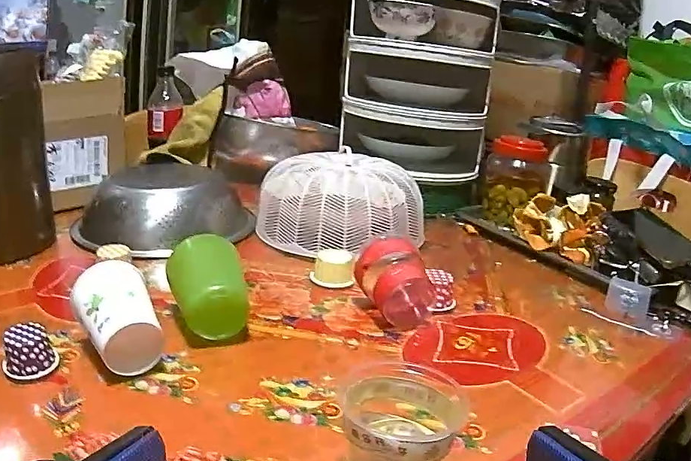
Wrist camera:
**If a point cloud filter discards everything beyond a cutoff distance, which of the red-capped jar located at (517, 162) or the green cup could survive while the other is cut?**
the green cup

**If two balls were rolled at equal speed straight from the camera, one to the green cup and one to the red-capped jar, which object would be hit first, the green cup or the red-capped jar?**
the green cup

**In a mirrored, selfie-style preview of this shot, which way from the red-capped jar is the green cup: right or left?**
right

**After rotating the picture half a turn, is the red-capped jar on the left or right of the green cup?**
left

